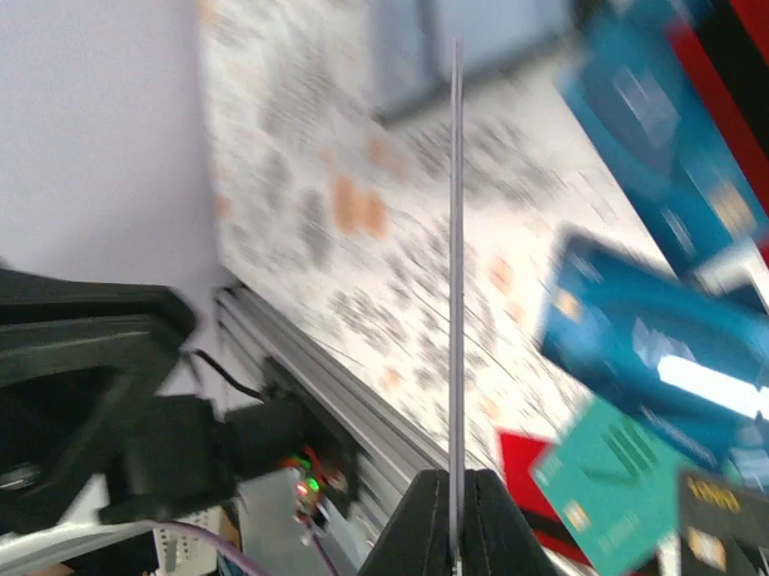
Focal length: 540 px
[request] As a diptych made by cutting this image in two, which panel omits the teal card located at x=608, y=476, right or left?
[reply] left
[request] Say someone nudges the teal card located at x=608, y=476 straight away from the middle of the picture. Would it slide left or right?
[reply] right
